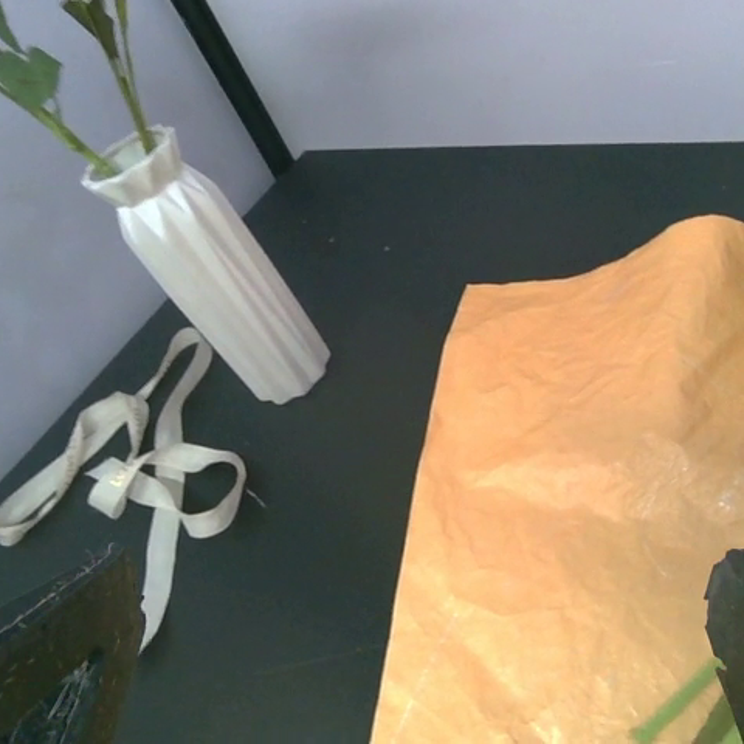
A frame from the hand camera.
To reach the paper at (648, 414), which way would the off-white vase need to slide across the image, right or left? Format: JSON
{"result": "right"}
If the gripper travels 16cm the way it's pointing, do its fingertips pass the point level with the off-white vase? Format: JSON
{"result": false}
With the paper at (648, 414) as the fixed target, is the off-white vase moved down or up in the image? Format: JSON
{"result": "down"}
